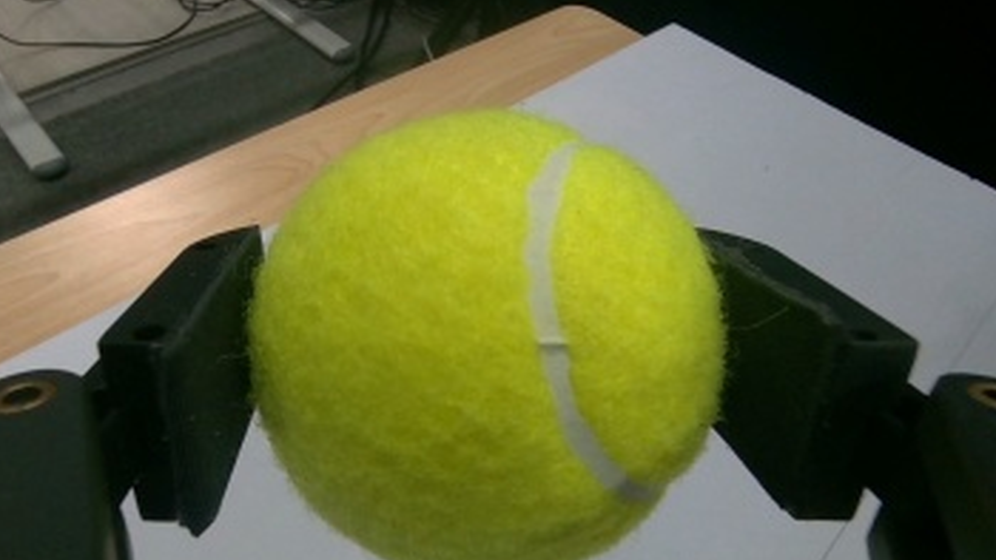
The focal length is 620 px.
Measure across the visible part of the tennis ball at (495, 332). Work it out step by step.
Physical span ≈ 6.8 cm
Endpoints: (316, 512), (650, 178)
Span in pixels = √((650 - 316)² + (512 - 178)²) = 472 px
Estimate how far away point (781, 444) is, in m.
0.09
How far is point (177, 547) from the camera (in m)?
0.23
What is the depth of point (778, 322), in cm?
8.7
